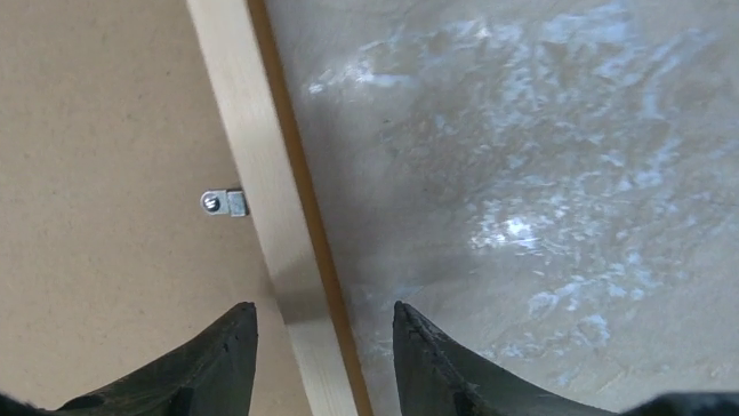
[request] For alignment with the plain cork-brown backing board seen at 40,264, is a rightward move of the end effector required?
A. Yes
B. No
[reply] B
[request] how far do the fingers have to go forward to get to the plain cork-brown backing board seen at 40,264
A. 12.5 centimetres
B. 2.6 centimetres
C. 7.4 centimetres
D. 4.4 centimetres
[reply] B
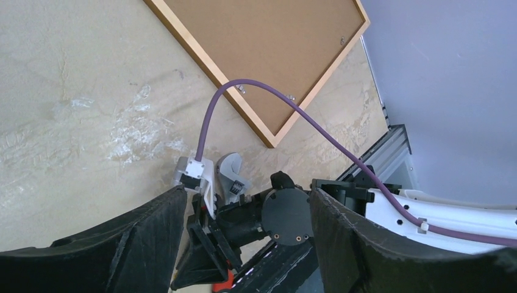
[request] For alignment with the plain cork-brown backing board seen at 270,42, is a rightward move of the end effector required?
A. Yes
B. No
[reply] A
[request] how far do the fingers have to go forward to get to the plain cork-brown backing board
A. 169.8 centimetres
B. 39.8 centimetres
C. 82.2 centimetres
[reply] B
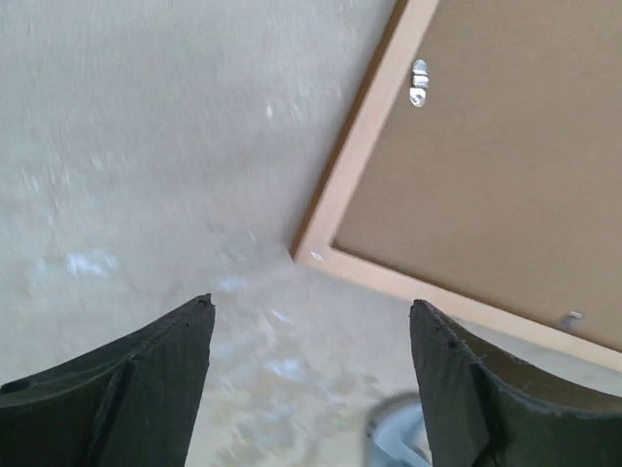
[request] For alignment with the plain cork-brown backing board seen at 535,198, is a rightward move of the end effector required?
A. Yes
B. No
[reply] A
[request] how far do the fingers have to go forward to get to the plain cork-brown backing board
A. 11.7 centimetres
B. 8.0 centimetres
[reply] A
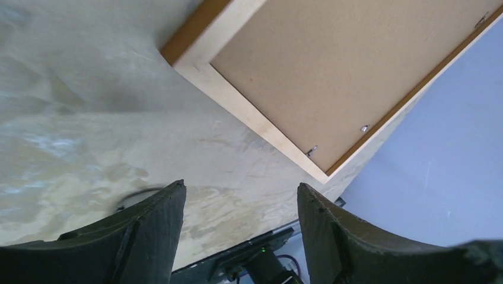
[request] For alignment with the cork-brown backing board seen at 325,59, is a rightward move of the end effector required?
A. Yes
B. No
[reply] A
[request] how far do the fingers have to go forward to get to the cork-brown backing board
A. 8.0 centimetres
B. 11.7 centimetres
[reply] B
